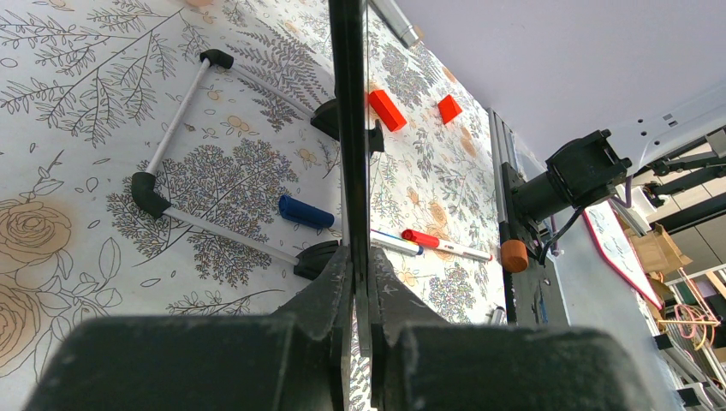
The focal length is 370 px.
In this image, is the marker seen at 422,239 less than 40 centimeters from the tips of the fingers? Reply YES or NO.
=> YES.
